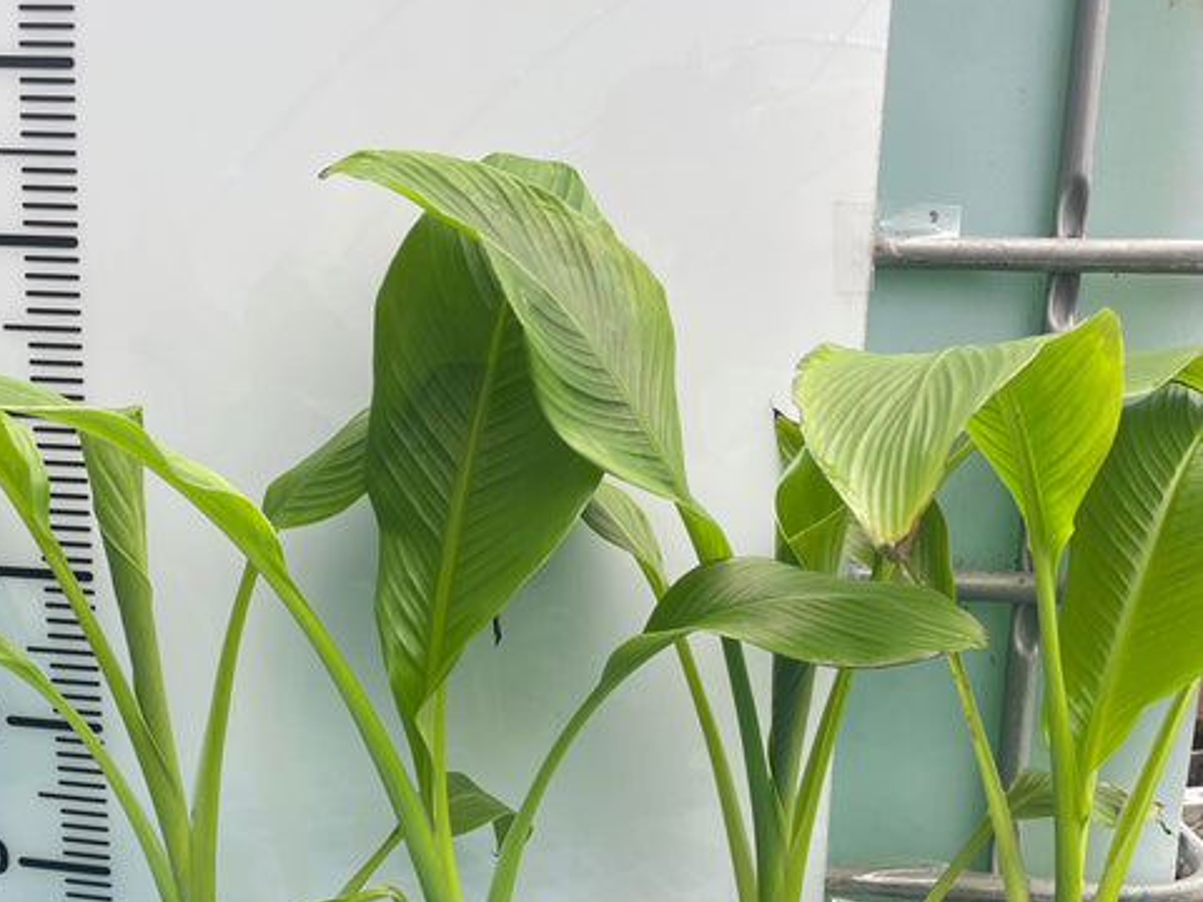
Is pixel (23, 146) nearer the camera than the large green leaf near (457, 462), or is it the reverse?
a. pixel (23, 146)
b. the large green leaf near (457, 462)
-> b
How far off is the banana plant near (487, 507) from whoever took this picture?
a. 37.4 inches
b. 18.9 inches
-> a
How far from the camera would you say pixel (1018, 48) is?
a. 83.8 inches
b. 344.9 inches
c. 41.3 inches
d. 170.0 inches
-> c
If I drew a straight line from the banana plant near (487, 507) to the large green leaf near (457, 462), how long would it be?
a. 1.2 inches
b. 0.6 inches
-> a
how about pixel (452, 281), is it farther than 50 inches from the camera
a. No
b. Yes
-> a
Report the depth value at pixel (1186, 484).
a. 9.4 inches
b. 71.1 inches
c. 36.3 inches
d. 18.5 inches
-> c
